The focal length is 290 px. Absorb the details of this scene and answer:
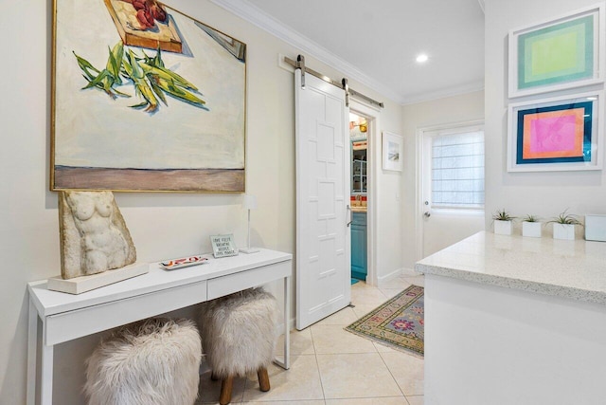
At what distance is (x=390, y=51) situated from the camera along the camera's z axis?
2844 mm

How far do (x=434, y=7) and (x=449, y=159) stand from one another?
229 centimetres

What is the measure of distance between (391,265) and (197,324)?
2942mm

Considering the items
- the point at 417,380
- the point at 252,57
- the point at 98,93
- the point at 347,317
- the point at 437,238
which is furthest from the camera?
the point at 437,238

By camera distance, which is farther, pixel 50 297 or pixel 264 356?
pixel 264 356

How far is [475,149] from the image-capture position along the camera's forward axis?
3764mm

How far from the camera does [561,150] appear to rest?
161cm

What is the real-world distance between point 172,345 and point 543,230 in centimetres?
206

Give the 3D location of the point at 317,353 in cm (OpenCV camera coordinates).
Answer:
(11, 114, 218)

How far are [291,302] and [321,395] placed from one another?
35.7 inches

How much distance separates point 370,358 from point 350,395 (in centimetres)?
45

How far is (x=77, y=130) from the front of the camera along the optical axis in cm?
141

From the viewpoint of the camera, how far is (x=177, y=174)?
1771 millimetres

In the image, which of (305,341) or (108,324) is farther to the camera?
(305,341)

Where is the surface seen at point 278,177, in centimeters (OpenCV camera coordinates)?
(-20, -21, 242)

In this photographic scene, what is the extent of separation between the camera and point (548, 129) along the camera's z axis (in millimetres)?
1638

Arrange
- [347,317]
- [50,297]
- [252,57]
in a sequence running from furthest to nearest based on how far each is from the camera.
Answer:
1. [347,317]
2. [252,57]
3. [50,297]

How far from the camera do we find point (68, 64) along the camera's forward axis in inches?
54.1

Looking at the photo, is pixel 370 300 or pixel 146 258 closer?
pixel 146 258

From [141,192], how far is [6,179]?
536mm

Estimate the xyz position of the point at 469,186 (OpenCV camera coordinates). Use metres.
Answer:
(2.20, -0.21, 3.81)

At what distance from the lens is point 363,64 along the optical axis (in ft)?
10.3

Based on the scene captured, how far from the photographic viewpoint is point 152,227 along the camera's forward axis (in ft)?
5.55
